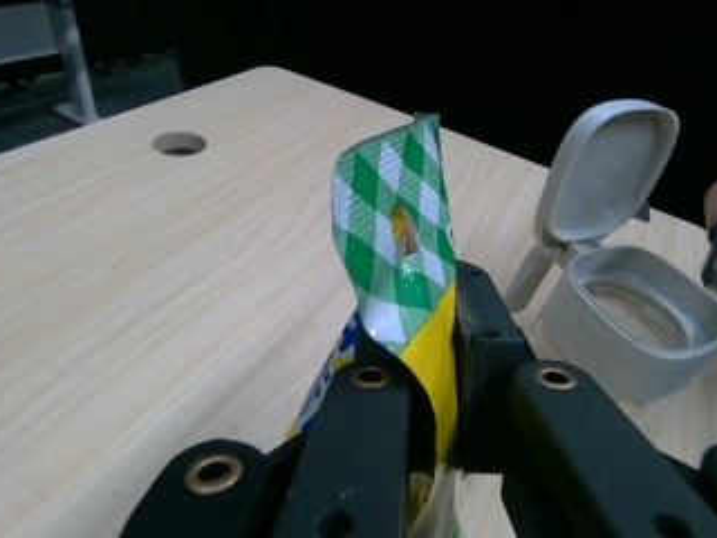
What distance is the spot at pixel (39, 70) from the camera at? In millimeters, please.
About 2014 mm.
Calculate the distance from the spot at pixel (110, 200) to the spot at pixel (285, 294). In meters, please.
About 0.175 m.
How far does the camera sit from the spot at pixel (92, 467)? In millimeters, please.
About 245 mm.
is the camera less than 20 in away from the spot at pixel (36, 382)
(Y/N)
Y.
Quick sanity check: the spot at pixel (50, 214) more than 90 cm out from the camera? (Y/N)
N.
